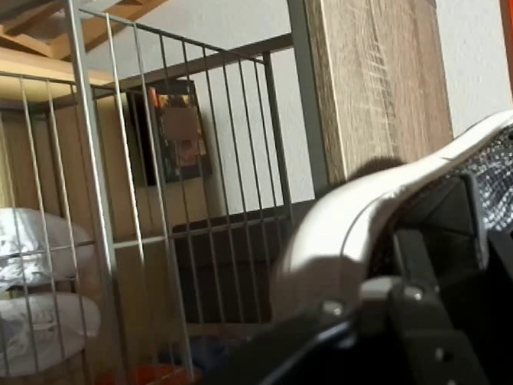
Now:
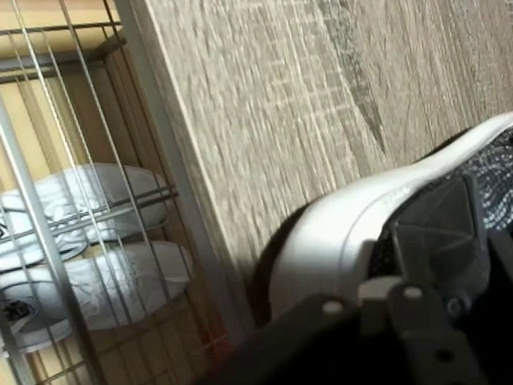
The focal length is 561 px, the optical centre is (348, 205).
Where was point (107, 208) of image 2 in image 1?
[37, 252]
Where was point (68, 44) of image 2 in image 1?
[14, 93]
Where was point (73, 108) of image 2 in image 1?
[7, 153]
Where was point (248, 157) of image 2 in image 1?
hidden
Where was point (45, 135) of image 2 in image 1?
out of view
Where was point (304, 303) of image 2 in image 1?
on the gripper
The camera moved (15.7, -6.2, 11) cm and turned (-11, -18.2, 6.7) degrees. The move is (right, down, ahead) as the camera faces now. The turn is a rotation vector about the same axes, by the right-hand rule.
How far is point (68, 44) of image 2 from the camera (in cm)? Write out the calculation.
In image 1: (14, 93)
Lens distortion: small
With the camera's turn undone = (14, 93) rotated by (11, 18.2, -6.7) degrees = (198, 25)
Shift in x = 198 − 68 = 130 px
Pixels from centre = 198 − 348 = -150 px
Depth = (focal length × move right − pixels from centre × move ahead) / shift = (561 × 15.7 − (-150) × 11) / 130 = (8807.7 − (-1650)) / 130 = 10457.7 / 130 = 80.4 cm
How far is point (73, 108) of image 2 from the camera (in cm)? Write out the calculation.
In image 1: (7, 153)
Lens distortion: small
With the camera's turn undone = (7, 153) rotated by (11, 18.2, -6.7) degrees = (203, 81)
Shift in x = 203 − 73 = 130 px
Pixels from centre = 203 − 348 = -145 px
Depth = (focal length × move right − pixels from centre × move ahead) / shift = (561 × 15.7 − (-145) × 11) / 130 = (8807.7 − (-1595)) / 130 = 10402.7 / 130 = 80.0 cm
